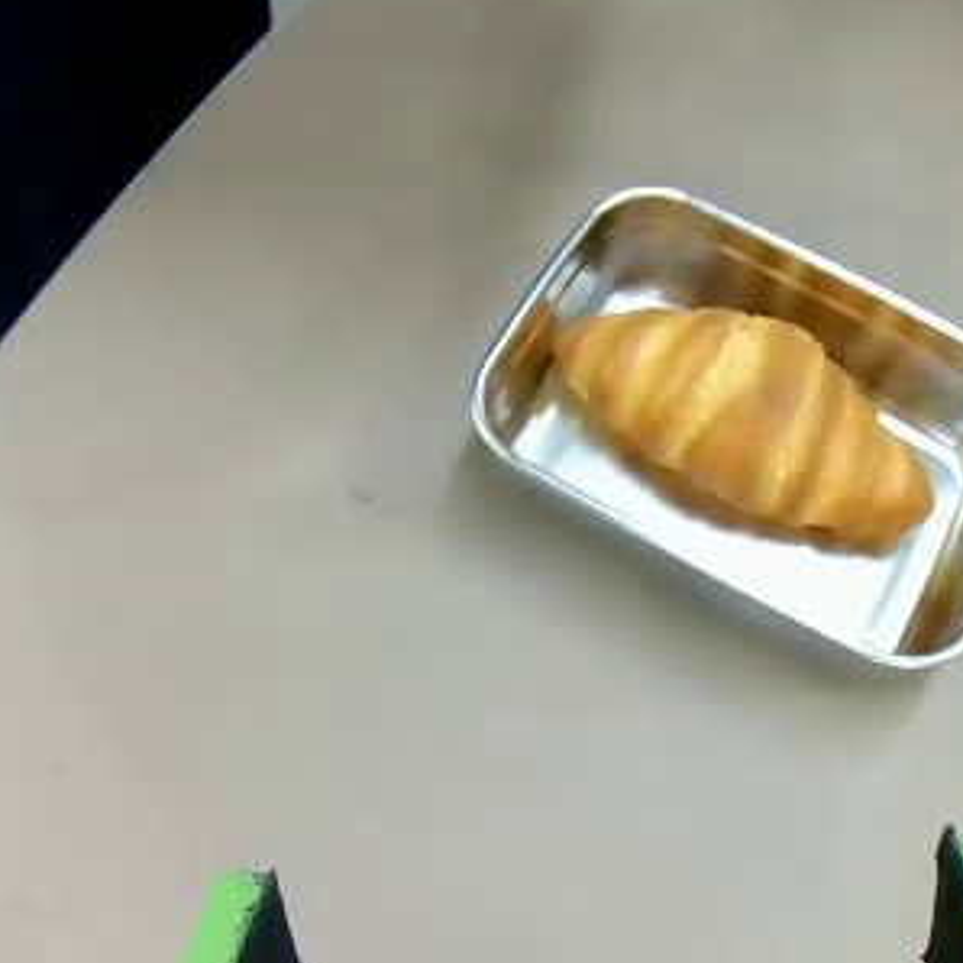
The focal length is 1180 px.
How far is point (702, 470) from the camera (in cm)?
40.7
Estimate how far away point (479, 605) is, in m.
0.413
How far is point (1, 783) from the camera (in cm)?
37.6
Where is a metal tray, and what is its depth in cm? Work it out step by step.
Location: (906, 605)
Opposite edges: (694, 566), (846, 273)
Span in pixels = √((846 − 694)² + (566 − 273)²) = 330 px
Physical span ≈ 12.0 cm
Depth = focal length × physical span ÷ span in pixels = 1180 × 12.0 ÷ 330 = 42.9 cm
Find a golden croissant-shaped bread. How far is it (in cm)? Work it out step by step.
Location: (728, 395)
Opposite edges: (565, 334), (930, 491)
Span in pixels = √((930 − 565)² + (491 − 334)²) = 397 px
Physical span ≈ 14.5 cm
Depth = focal length × physical span ÷ span in pixels = 1180 × 14.5 ÷ 397 = 43.1 cm
